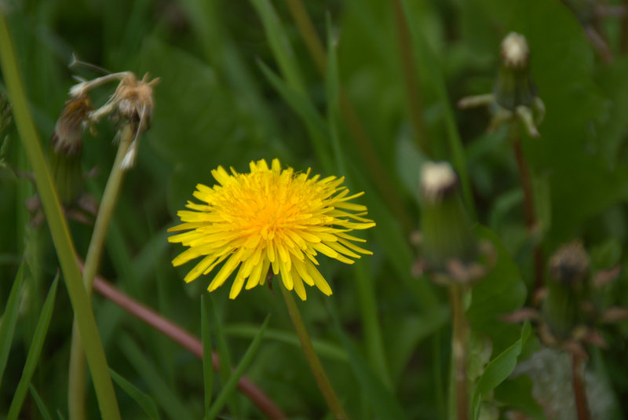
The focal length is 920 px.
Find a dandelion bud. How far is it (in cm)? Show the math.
Location: (444, 218)
Endpoints: (436, 162), (450, 261)
Span in the image = sqrt((450 - 436)**2 + (261 - 162)**2) = 100 px
Physical span ~ 1.8 cm
Depth = focal length * physical span / span in the image = 920 * 1.8 / 100 = 16.6 cm
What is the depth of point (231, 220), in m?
0.186
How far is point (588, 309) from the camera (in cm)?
18.6
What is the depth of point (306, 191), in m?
0.192
